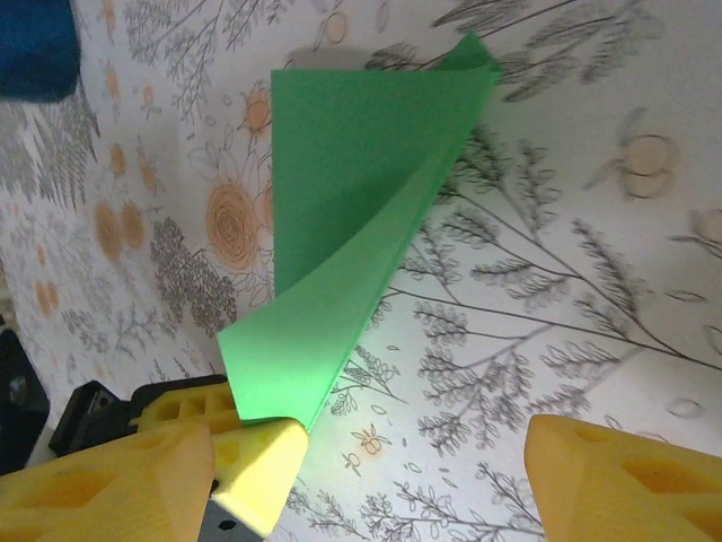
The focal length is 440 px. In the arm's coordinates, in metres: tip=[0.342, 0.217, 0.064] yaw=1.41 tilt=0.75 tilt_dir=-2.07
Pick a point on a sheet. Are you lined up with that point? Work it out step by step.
Sheet: at (355, 203)
Going straight down, the gripper lands at: (481, 361)
Error right in the image ≈ -0.043 m
Error up in the image ≈ 0.046 m
Image right, in the arm's axes = (cos(yaw), sin(yaw)) = (cos(1.41), sin(1.41)) = (0.160, 0.987)
Image up, in the arm's axes = (-sin(yaw), cos(yaw)) = (-0.987, 0.160)
Move = error right × image right + error up × image up = -0.043 × (0.160, 0.987) + 0.046 × (-0.987, 0.160) = (-0.052, -0.035) m
Target = tip + move = (0.342, 0.217) + (-0.052, -0.035) = (0.290, 0.182) m
Length of the move = √((-0.052)² + (-0.035)²) = 0.063 m
Lined up (within 0.02 m)? 0.063 ≥ 0.02, so no
